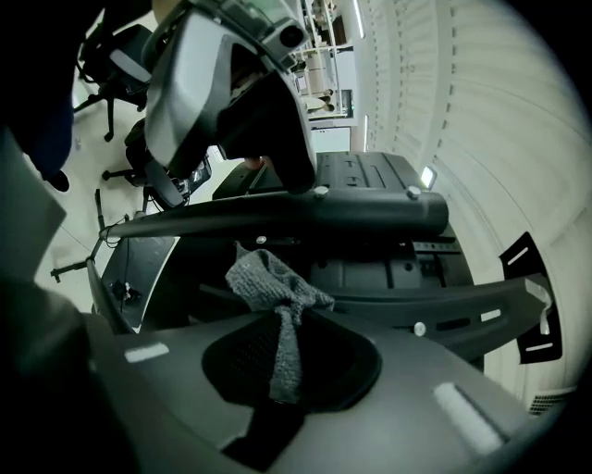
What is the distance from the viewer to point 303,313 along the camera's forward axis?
0.09 m

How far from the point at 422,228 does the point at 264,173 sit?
1.627 feet

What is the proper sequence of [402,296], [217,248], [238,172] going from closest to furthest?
[402,296] → [217,248] → [238,172]

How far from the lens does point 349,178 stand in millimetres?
226

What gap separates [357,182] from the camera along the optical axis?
0.21 m

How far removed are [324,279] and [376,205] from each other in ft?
0.27

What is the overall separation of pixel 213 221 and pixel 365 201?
16.4 cm

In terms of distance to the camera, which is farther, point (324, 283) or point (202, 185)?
point (202, 185)

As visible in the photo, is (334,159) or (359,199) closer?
(359,199)

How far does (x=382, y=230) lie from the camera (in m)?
0.12

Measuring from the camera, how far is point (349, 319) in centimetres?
7.0

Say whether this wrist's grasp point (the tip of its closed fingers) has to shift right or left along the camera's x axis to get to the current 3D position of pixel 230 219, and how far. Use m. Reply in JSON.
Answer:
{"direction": "left", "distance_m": 0.065}

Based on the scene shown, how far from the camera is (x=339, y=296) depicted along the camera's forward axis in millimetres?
119

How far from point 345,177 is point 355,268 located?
0.17 metres

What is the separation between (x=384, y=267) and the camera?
12.3 cm

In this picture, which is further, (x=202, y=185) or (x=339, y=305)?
(x=202, y=185)

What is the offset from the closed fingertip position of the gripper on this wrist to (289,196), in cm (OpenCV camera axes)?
(0.0, -9.0, 2.5)

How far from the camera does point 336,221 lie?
4.75 inches

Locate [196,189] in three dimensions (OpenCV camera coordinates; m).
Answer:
(-0.701, -0.323, 0.832)

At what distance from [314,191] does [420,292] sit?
0.469 ft

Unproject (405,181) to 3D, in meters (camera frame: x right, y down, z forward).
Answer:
(0.320, -0.157, 0.333)

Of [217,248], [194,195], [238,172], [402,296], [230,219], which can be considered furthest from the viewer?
[194,195]

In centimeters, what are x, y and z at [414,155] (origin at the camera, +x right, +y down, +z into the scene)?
(204.7, -137.3, 178.7)

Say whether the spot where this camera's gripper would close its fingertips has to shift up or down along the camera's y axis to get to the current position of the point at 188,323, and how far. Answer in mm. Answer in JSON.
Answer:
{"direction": "down", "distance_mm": 87}

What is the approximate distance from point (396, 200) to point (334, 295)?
0.10m

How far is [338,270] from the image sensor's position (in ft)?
0.42

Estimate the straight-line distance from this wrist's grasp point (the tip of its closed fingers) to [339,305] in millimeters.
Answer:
48
